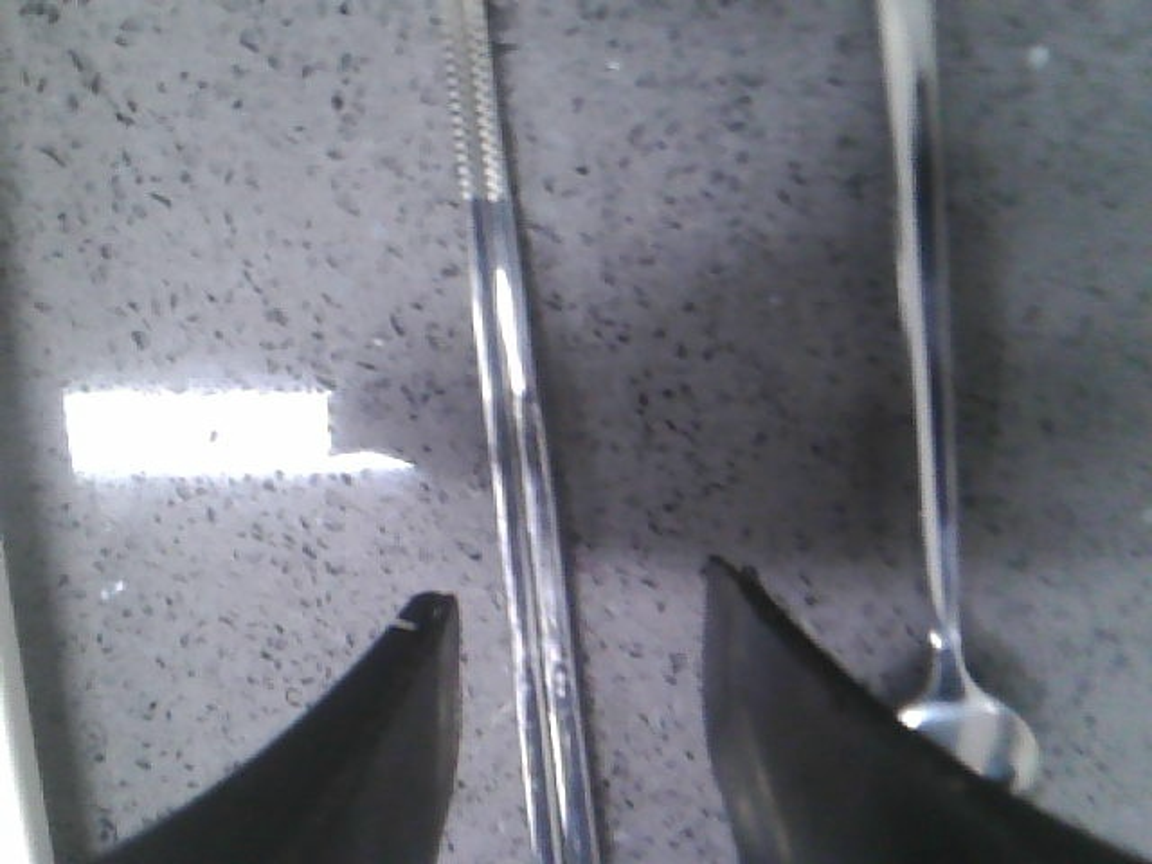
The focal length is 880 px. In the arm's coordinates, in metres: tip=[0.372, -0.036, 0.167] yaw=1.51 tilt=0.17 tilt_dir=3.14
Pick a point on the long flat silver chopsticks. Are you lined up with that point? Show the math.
Long flat silver chopsticks: at (512, 450)
Spot straight below the gripper: (592, 531)
Error right in the image ≈ -0.014 m
Error up in the image ≈ 0.016 m
Image right, in the arm's axes = (cos(yaw), sin(yaw)) = (cos(1.51), sin(1.51)) = (0.061, 0.998)
Image up, in the arm's axes = (-sin(yaw), cos(yaw)) = (-0.998, 0.061)
Move = error right × image right + error up × image up = -0.014 × (0.061, 0.998) + 0.016 × (-0.998, 0.061) = (-0.017, -0.013) m
Target = tip + move = (0.372, -0.036) + (-0.017, -0.013) = (0.355, -0.049) m
Length of the move = √((-0.017)² + (-0.013)²) = 0.021 m
Lined up (within 0.02 m)? 0.021 ≥ 0.02, so no
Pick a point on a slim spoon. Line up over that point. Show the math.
Slim spoon: at (935, 413)
Spot straight below the gripper: (592, 531)
Error right in the image ≈ 0.063 m
Error up in the image ≈ 0.021 m
Image right, in the arm's axes = (cos(yaw), sin(yaw)) = (cos(1.51), sin(1.51)) = (0.061, 0.998)
Image up, in the arm's axes = (-sin(yaw), cos(yaw)) = (-0.998, 0.061)
Move = error right × image right + error up × image up = 0.063 × (0.061, 0.998) + 0.021 × (-0.998, 0.061) = (-0.017, 0.064) m
Target = tip + move = (0.372, -0.036) + (-0.017, 0.064) = (0.355, 0.028) m
Length of the move = √((-0.017)² + 0.064²) = 0.066 m
Lined up already (within 0.02 m)? 0.066 ≥ 0.02, so no
